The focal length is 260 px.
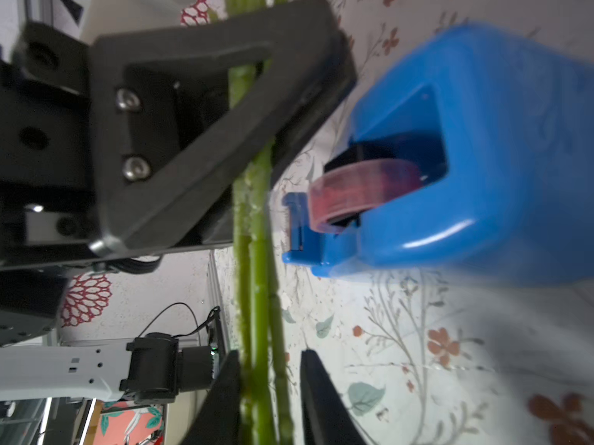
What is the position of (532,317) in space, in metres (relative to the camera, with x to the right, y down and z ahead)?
(0.069, 0.026, 0.084)

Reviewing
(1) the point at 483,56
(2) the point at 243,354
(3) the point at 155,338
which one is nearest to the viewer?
(1) the point at 483,56

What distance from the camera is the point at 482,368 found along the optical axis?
95 millimetres

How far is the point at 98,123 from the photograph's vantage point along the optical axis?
0.245 feet

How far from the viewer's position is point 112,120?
0.241 ft

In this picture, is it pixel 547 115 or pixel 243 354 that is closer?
pixel 547 115

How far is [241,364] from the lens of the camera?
0.260ft

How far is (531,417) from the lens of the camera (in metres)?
0.08

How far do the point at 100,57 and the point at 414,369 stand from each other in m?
0.16

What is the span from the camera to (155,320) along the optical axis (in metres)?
0.73

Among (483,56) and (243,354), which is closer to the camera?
(483,56)

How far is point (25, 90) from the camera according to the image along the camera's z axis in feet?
0.22

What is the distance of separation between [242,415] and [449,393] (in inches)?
3.08

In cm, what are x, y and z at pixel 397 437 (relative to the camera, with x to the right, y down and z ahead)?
(4.4, 9.0, 12.2)

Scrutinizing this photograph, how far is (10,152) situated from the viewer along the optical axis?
2.46 inches

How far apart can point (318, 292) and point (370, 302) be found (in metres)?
0.05

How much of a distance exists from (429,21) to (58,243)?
17.1 cm

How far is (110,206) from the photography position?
7.2 cm

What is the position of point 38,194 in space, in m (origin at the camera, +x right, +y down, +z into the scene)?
(-0.078, -0.008, 0.070)

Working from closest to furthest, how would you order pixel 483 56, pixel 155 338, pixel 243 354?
pixel 483 56, pixel 243 354, pixel 155 338

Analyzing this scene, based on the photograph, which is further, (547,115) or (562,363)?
(562,363)

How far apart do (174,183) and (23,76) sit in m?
0.05

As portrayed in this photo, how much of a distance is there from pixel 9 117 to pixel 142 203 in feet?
0.14
